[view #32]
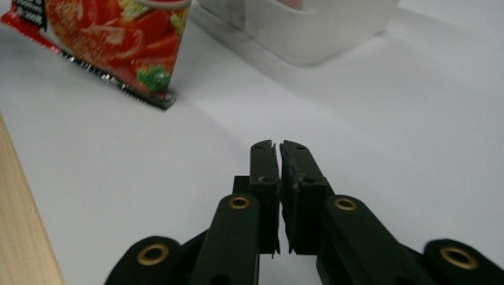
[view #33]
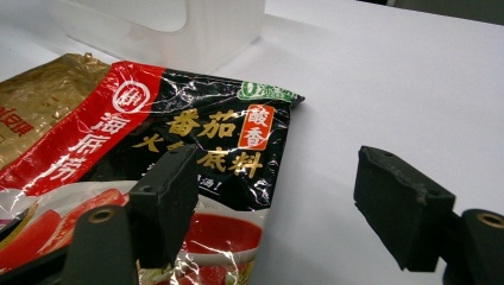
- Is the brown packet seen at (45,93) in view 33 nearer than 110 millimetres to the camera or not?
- No.
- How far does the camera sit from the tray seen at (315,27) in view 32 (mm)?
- 202 millimetres.
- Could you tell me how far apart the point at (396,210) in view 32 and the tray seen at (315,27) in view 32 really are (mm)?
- 145 millimetres.
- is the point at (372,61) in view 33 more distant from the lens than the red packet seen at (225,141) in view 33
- Yes.
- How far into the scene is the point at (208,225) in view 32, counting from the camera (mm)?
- 141 millimetres.
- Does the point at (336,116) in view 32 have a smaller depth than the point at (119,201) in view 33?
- No.
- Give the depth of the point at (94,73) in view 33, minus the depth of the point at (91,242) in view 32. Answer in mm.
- 55 millimetres.
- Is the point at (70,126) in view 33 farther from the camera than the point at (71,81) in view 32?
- No.
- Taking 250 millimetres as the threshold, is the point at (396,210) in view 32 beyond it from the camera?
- No.
